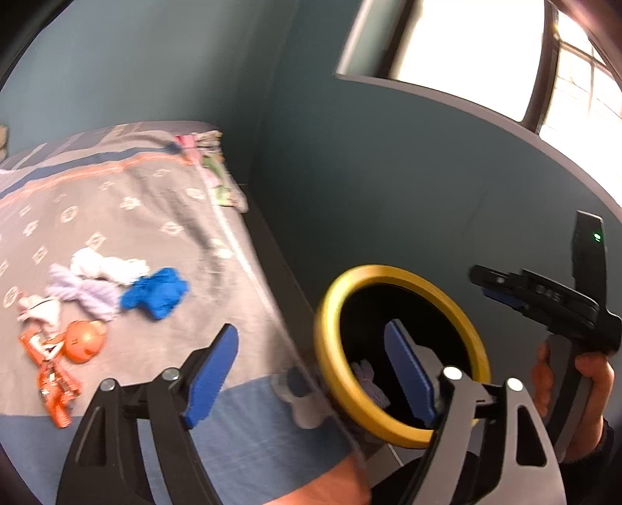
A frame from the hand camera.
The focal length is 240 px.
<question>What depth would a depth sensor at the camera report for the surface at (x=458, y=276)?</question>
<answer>43.7 centimetres or so.</answer>
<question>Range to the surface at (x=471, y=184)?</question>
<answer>The surface at (x=471, y=184) sits about 38.3 centimetres away.</answer>
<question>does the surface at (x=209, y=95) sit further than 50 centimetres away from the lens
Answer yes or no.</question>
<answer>Yes.</answer>
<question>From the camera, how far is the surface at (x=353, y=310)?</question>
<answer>33.8 centimetres.</answer>
